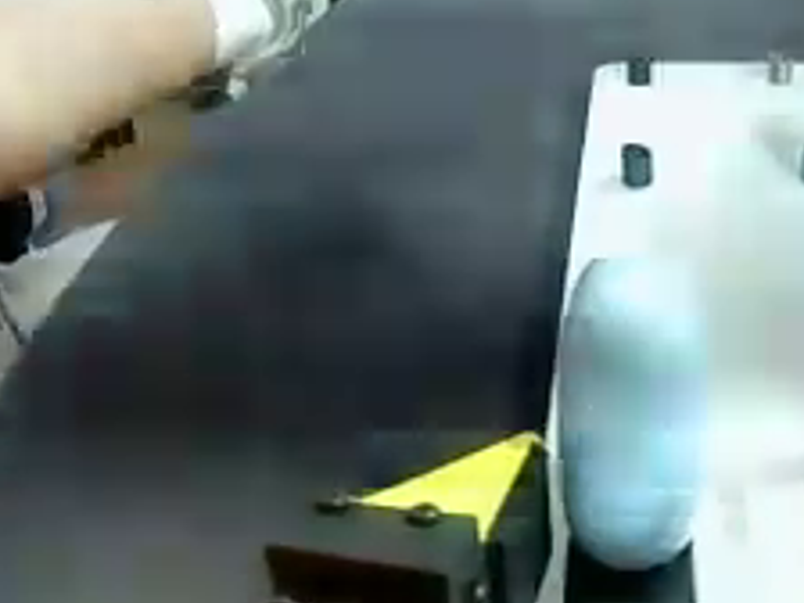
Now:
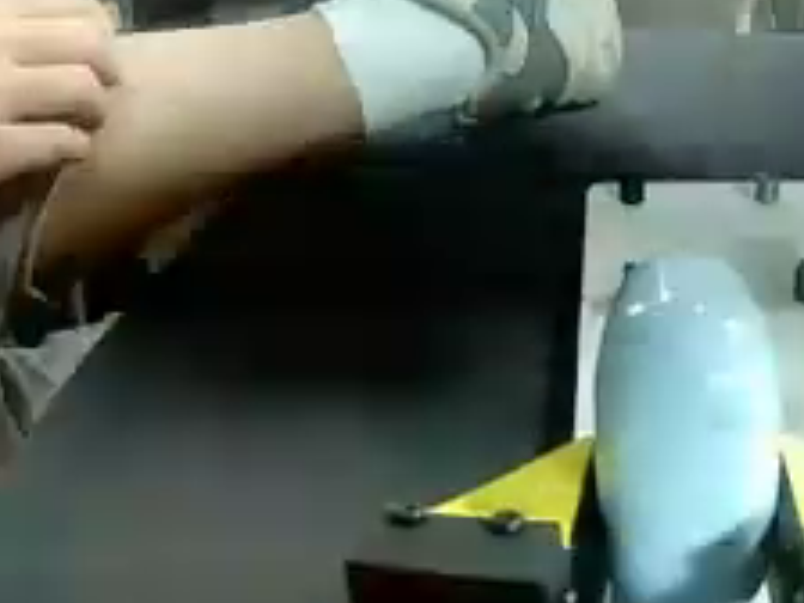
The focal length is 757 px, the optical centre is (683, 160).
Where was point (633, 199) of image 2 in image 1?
[640, 80]
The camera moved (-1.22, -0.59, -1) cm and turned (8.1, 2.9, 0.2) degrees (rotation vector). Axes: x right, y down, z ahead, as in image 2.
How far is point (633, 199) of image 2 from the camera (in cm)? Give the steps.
Match in image 1: (640, 80)
Lens distortion: small
Corrected for the turn = (640, 80) rotated by (-8.1, -2.9, -0.2) degrees = (602, 187)
Parallax in x = 602 - 633 = -31 px
Pixels from centre = 602 - 683 = -81 px
Depth = (focal length · move right - pixels from centre · move ahead) / parallax = (757 · (-1.22) - (-81) · (-1)) / (-31) = (-923.54 - 81) / (-31) = -1004.54 / (-31) = 32.4 cm
